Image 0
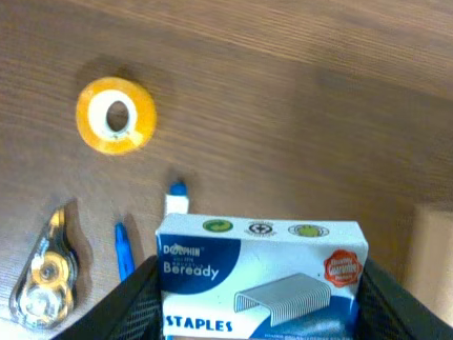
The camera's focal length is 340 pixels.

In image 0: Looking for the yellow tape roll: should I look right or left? left
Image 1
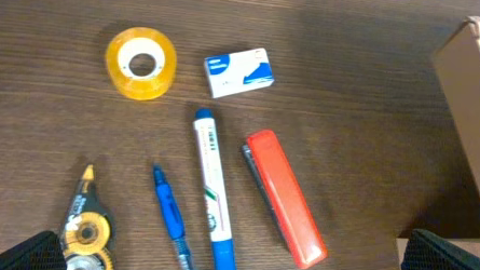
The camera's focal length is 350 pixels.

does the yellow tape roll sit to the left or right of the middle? left
